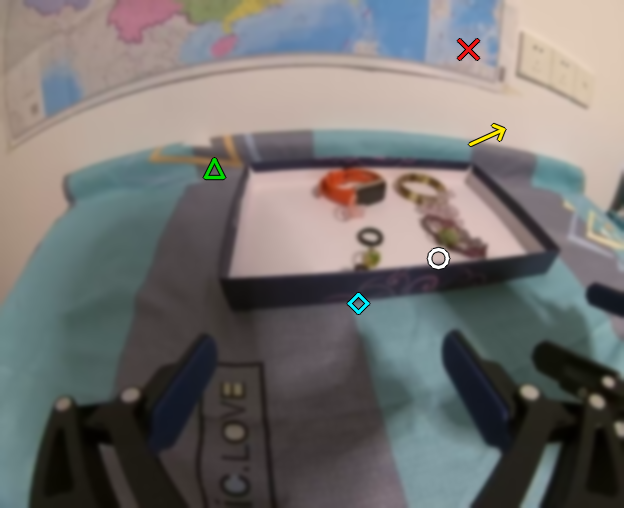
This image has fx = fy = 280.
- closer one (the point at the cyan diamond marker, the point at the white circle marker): the point at the cyan diamond marker
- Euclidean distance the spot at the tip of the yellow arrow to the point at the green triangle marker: 0.479 meters
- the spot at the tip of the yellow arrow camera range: 0.367 meters
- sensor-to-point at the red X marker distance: 0.286 meters
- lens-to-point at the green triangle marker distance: 0.368 meters
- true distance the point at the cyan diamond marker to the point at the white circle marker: 0.090 meters
